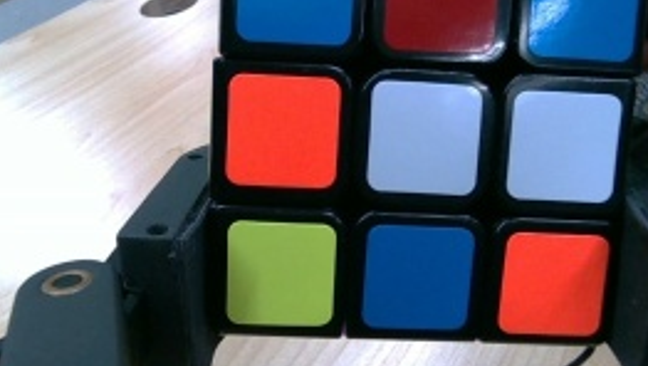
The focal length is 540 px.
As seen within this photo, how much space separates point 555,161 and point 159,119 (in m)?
0.277

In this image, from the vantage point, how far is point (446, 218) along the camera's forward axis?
0.272 ft

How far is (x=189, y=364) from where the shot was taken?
0.257ft

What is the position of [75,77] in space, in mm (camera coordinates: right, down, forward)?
(-172, -73, 375)

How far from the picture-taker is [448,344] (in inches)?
7.45

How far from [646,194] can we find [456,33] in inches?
1.58

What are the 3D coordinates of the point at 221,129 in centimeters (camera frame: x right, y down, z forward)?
(-1.6, -0.8, 8.3)

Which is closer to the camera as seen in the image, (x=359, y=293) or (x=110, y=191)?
(x=359, y=293)

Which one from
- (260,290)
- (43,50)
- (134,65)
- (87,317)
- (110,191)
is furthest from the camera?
(43,50)

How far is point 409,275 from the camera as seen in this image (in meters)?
0.084

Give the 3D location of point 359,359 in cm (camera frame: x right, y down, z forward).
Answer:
(1.3, 6.2, 19.0)

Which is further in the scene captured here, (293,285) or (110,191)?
(110,191)

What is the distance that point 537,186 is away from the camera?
0.269ft

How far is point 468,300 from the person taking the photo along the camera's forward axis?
8.4 centimetres

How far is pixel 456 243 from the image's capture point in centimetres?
8.3

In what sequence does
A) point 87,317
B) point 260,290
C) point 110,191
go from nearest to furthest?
point 87,317 → point 260,290 → point 110,191

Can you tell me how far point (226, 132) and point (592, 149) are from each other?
0.056 m

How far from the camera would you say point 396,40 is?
8.0 centimetres

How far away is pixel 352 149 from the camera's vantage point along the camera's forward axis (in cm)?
8.3

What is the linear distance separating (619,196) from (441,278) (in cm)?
3.0

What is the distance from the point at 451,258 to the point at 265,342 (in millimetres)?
133

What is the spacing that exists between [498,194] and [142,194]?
22.4 centimetres
